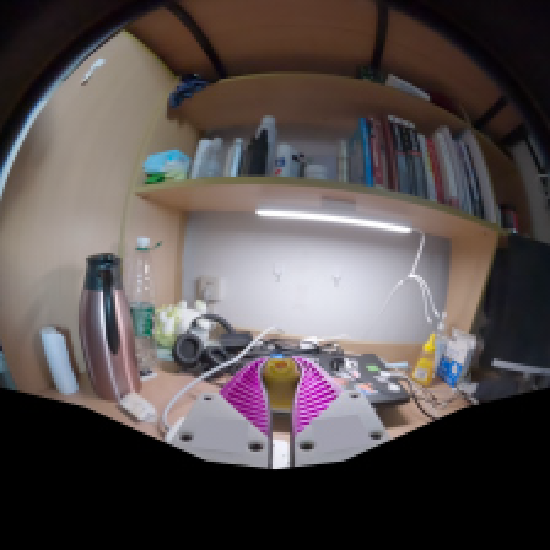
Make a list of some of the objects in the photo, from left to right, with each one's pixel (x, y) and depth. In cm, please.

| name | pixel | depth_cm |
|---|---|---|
| rose gold thermos | [104, 310] | 24.4 |
| clear plastic bottle | [141, 286] | 42.8 |
| white plush toy | [170, 322] | 54.0 |
| black headphones | [190, 354] | 49.8 |
| white cylindrical bottle | [202, 148] | 45.2 |
| white cylindrical bottle | [212, 163] | 43.3 |
| white cylindrical bottle | [232, 168] | 41.9 |
| white cylindrical bottle | [268, 123] | 49.5 |
| book | [376, 165] | 40.9 |
| book | [379, 128] | 40.6 |
| book | [391, 160] | 40.5 |
| book | [403, 175] | 40.5 |
| yellow bottle | [423, 371] | 43.0 |

